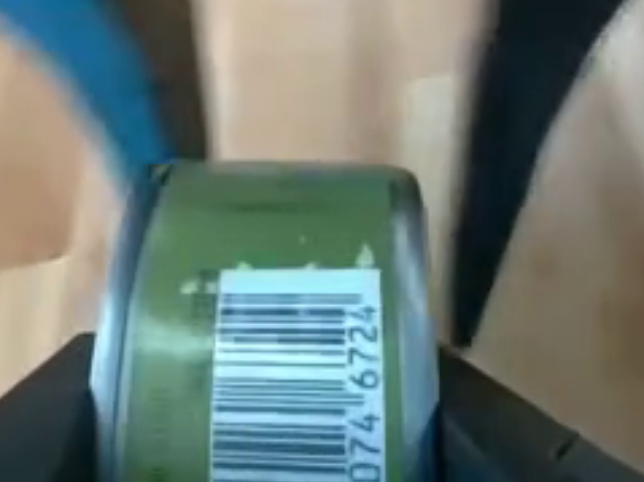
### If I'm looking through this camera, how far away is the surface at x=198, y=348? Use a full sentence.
In this image, the depth of the surface at x=198, y=348 is roughly 8.5 cm.

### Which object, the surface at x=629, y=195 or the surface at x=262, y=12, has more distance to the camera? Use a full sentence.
Between the surface at x=629, y=195 and the surface at x=262, y=12, the one lying at greater depth is the surface at x=262, y=12.

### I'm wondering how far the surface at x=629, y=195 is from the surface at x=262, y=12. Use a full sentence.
The distance from the surface at x=262, y=12 to the surface at x=629, y=195 is 11.4 cm.

